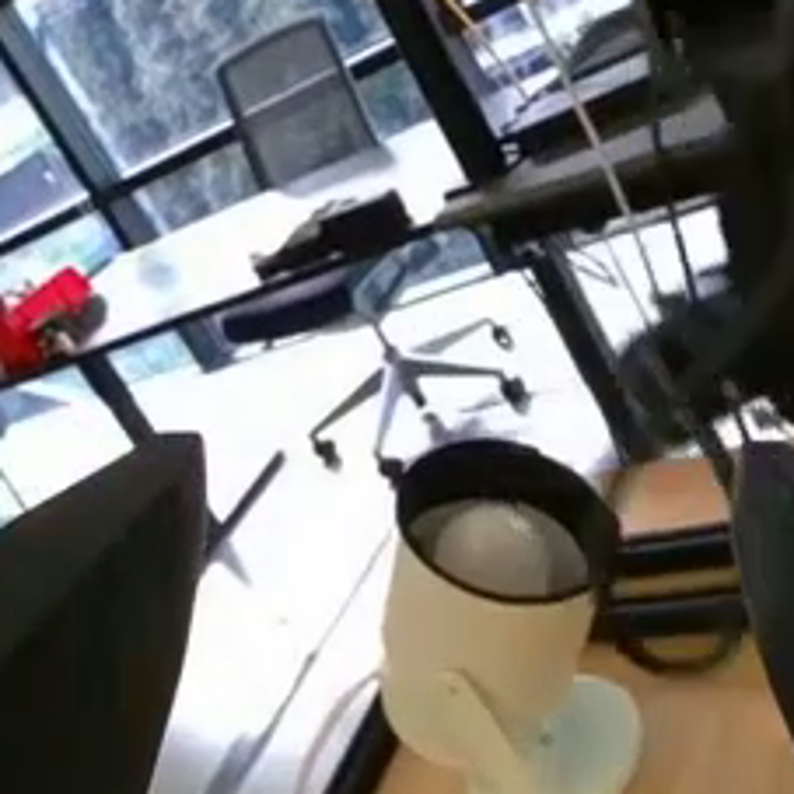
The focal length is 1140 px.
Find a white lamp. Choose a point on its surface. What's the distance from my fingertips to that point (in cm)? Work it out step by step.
Where the fingertips would meet: pixel (465, 485), depth ≈ 11.0 cm
White lamp: pixel (526, 725), depth ≈ 56.5 cm
Ahead = object depth - fingertip depth = 56.5 - 11.0 = 45.5 cm
Right of the fingertips ≈ 7.3 cm
Down from the fingertips ≈ 20.0 cm
Total distance = sqrt(ahead^2 + right^2 + down^2) = sqrt(45.5^2 + 7.3^2 + 20.0^2) = 50.2 cm
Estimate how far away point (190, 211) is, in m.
4.290
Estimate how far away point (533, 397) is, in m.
3.021
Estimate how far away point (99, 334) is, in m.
2.590
